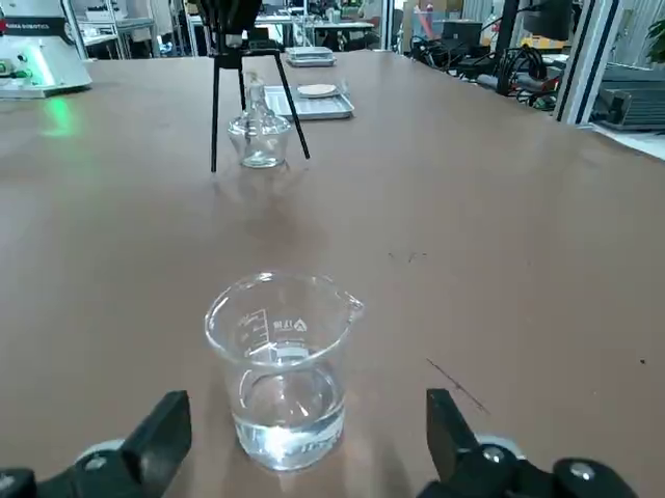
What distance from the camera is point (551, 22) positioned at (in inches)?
43.40

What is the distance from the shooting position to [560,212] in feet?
1.30

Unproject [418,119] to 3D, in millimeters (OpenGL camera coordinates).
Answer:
(147, 229, -701)

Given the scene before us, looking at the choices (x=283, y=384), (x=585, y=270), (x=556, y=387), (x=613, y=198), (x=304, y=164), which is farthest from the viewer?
(x=304, y=164)

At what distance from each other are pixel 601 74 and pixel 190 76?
1.00 meters

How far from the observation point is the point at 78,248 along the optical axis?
34.0cm

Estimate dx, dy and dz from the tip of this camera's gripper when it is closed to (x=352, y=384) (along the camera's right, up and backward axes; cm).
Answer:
(1.9, -1.9, -6.4)

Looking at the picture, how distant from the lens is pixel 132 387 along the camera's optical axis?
21.8 cm

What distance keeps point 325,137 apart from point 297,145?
5.6 centimetres

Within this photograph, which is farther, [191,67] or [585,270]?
[191,67]

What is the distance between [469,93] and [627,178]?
1.648ft

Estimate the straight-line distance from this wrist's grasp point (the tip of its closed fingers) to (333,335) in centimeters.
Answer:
4.9

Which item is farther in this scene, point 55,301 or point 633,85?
point 633,85

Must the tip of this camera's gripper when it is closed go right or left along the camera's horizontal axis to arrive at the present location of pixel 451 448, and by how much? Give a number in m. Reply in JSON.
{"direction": "right", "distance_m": 0.040}

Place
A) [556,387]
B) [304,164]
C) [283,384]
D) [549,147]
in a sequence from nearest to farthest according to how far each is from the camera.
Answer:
[283,384]
[556,387]
[304,164]
[549,147]

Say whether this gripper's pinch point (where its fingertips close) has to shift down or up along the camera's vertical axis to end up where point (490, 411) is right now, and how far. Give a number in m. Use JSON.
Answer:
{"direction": "down", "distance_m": 0.028}

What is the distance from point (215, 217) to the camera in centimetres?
38.9

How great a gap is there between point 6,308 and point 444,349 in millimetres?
293

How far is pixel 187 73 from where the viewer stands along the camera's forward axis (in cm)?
119.3

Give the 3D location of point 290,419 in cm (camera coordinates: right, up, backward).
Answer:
(-1.8, -6.9, -16.3)

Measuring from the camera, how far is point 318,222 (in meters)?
0.38

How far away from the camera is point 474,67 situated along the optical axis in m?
1.14

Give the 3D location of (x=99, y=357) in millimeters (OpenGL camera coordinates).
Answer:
(-139, -63, -236)

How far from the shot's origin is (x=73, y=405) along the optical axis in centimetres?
20.7

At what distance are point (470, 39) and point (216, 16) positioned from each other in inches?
50.78

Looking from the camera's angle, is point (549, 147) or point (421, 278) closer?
point (421, 278)

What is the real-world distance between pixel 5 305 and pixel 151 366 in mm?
134
